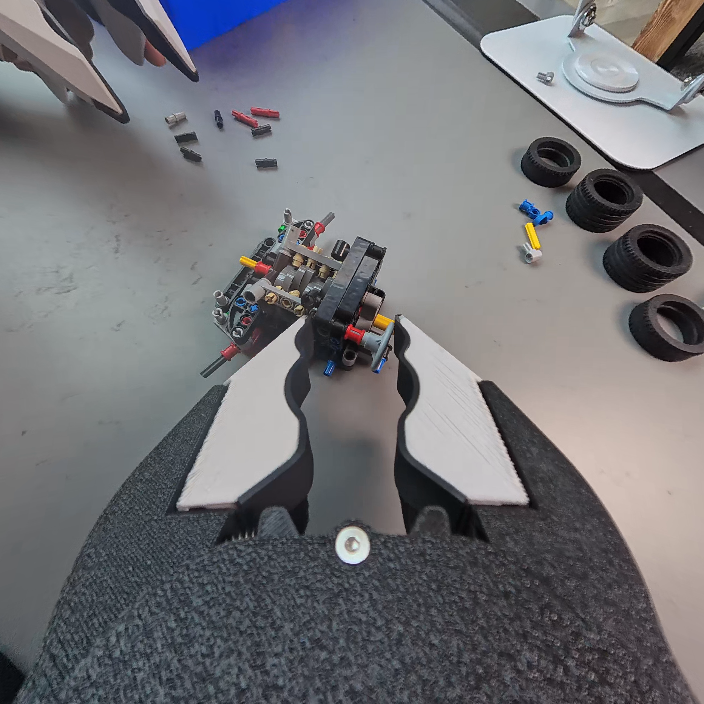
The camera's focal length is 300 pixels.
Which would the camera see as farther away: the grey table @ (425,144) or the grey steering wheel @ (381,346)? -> grey table
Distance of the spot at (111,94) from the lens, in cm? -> 16.1
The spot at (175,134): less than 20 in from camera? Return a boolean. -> true
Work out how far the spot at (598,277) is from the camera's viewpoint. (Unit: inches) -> 8.4
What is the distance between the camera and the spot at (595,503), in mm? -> 62
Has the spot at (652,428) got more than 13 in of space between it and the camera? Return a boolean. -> false
